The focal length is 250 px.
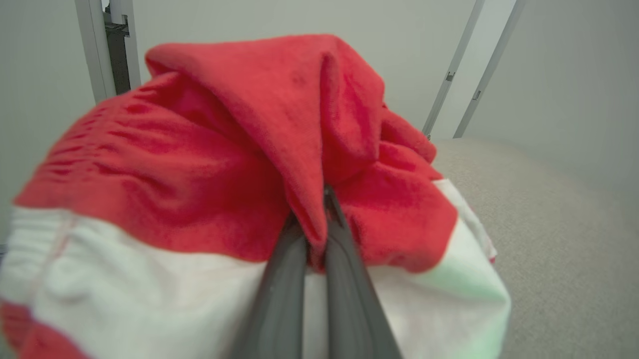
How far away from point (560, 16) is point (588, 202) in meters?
0.641

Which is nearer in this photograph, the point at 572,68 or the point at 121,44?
the point at 121,44

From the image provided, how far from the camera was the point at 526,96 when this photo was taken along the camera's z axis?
0.787 meters

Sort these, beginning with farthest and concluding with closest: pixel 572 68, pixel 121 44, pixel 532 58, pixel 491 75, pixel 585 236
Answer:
pixel 491 75 > pixel 532 58 > pixel 572 68 > pixel 121 44 > pixel 585 236

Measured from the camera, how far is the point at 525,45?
769 millimetres

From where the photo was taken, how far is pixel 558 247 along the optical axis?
264 mm

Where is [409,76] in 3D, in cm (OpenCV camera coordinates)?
(30.8, -34.5, 81.3)

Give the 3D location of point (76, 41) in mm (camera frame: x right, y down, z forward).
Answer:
(-378, -215, 361)

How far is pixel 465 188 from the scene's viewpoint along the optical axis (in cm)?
34.2

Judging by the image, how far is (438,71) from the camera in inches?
34.73

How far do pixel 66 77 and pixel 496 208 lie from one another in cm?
67.4

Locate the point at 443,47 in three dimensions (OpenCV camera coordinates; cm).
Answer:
(43.2, -45.4, 82.7)

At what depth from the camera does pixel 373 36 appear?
65.9cm

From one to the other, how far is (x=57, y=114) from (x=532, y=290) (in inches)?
26.95

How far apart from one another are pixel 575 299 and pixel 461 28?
36.35 inches

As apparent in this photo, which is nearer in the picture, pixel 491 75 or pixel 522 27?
pixel 522 27

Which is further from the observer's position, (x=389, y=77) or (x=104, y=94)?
(x=389, y=77)

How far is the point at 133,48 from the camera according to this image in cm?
40.8

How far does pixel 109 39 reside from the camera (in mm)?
387

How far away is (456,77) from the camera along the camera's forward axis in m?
0.958

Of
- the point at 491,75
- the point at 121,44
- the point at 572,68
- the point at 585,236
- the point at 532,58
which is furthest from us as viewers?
the point at 491,75

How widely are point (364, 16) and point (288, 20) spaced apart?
0.706 feet

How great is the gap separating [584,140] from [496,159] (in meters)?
0.444
